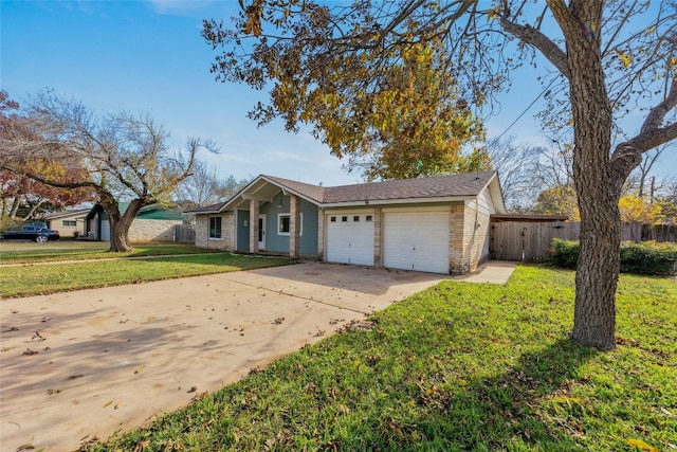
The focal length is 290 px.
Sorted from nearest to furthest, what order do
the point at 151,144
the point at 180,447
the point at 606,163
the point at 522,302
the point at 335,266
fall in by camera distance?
the point at 180,447 < the point at 606,163 < the point at 522,302 < the point at 335,266 < the point at 151,144

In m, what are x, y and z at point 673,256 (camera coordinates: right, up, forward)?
(11.25, -1.03, 9.64)

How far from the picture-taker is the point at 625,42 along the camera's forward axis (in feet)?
17.7

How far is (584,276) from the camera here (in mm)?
3855

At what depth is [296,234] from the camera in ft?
47.3

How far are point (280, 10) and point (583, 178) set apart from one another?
458cm

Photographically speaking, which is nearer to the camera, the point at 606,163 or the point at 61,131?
the point at 606,163

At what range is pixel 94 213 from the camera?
28.2m

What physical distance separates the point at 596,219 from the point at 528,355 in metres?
1.95

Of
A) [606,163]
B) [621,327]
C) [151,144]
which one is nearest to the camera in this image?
[606,163]

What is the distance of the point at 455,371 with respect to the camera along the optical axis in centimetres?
324

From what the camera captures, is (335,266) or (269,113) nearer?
(269,113)

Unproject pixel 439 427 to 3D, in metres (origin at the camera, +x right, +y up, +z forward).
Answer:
(0.84, -1.67, 2.39)

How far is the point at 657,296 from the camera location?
6613 millimetres

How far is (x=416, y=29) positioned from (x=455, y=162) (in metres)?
18.7

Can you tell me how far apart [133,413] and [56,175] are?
57.9 ft

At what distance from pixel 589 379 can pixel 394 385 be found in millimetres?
2113

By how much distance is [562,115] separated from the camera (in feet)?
21.1

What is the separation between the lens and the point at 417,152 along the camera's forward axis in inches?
453

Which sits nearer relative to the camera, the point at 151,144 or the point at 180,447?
the point at 180,447

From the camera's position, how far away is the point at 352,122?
5.40m

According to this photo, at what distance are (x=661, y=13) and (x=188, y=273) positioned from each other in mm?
12514

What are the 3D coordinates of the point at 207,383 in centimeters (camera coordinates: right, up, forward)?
(-139, -168, 305)
